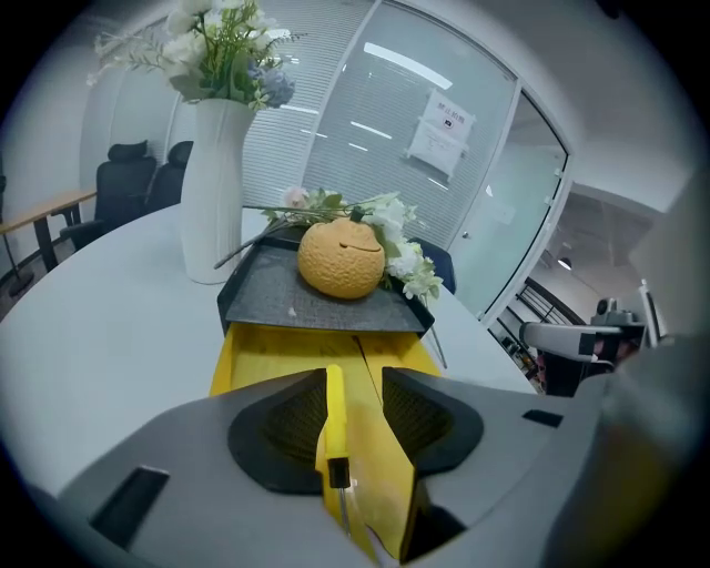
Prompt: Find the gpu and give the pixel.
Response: No gpu visible

Prompt: Give the pixel coordinates of the dark tray.
Response: column 322, row 305

